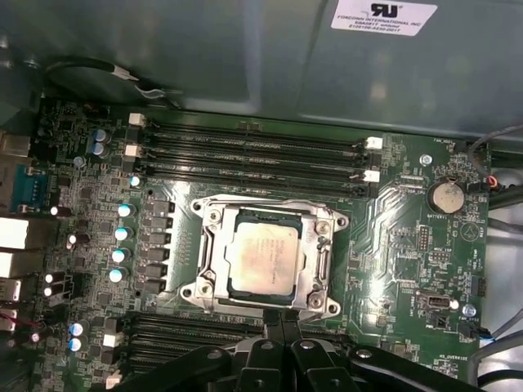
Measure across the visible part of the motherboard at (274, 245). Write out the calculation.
Physical size ~ 28.2 cm
Opposite edges: (53, 245), (485, 245)
Size in the image = 485 - 53 = 432 px
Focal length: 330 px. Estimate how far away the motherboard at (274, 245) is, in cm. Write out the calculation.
Distance = focal length * physical size / size in the image = 330 * 28.2 / 432 = 21.5 cm
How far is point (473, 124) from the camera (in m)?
0.19
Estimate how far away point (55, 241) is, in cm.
21.0
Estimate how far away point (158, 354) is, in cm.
20.4
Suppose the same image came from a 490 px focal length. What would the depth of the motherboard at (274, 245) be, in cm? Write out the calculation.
Distance = focal length * physical size / size in the image = 490 * 28.2 / 432 = 32.0 cm
